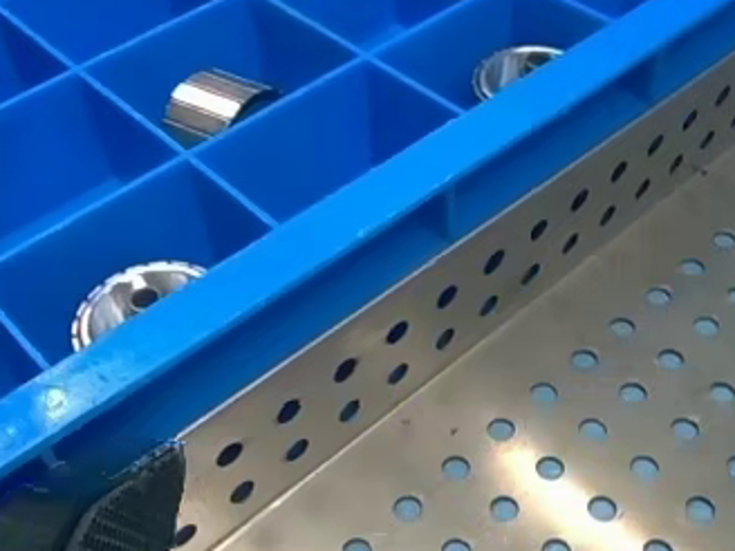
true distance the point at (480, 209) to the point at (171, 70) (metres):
0.114
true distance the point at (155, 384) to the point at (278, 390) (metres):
0.029
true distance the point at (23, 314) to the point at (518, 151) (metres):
0.123
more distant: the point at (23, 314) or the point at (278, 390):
point at (23, 314)
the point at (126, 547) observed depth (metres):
0.082
